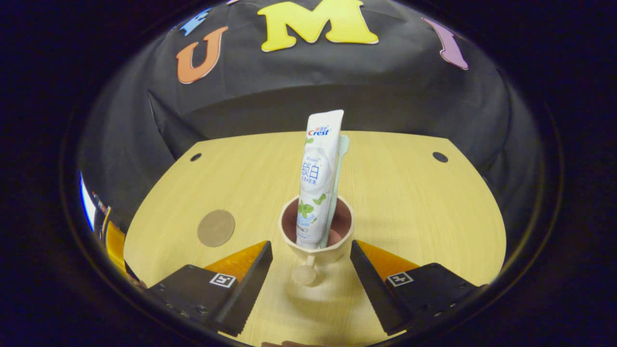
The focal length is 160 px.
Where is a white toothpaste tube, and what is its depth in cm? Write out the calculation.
Location: (315, 183)
Opposite edges: (301, 176), (333, 180)
Span in pixels = sqrt((333 - 301)**2 + (180 - 176)**2) = 32 px
Real span ~ 2.6 cm
Distance from the camera = focal length * real span / span in pixels = 160 * 2.6 / 32 = 13.0 cm
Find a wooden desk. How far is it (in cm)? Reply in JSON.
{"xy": [395, 192], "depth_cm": 26.1}
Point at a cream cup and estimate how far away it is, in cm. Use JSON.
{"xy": [329, 254], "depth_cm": 13.0}
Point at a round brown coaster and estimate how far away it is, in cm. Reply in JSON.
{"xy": [215, 227], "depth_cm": 23.8}
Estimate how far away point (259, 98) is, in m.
0.409
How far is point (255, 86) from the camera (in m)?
0.380
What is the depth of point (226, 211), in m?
0.267
